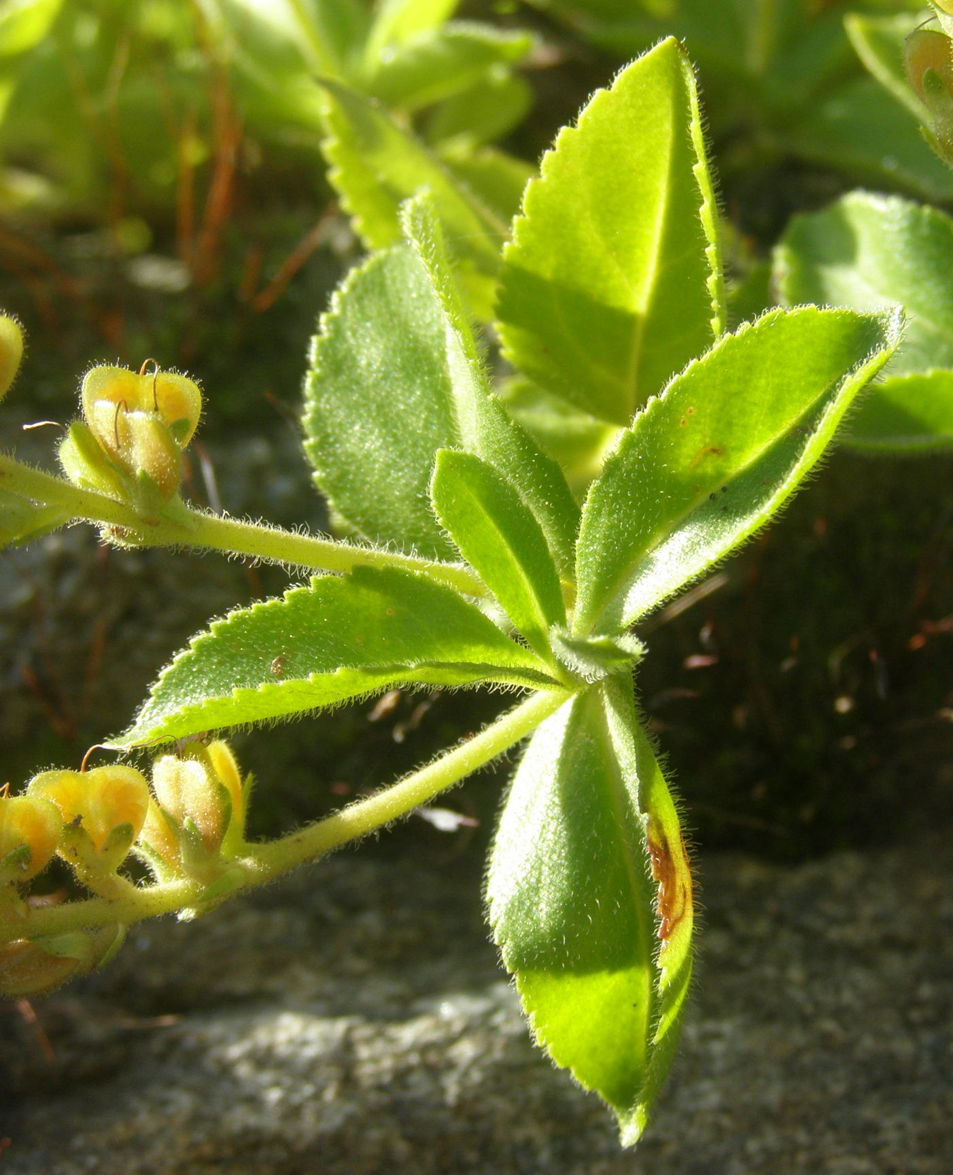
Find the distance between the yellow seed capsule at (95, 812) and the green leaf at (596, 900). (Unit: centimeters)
1.8 cm.
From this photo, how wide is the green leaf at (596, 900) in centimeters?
0.7 cm.
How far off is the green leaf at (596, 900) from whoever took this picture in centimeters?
6.4 cm.
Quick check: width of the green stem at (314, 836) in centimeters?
0.1 cm.
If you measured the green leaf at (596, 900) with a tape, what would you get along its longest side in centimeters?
1.7 cm.
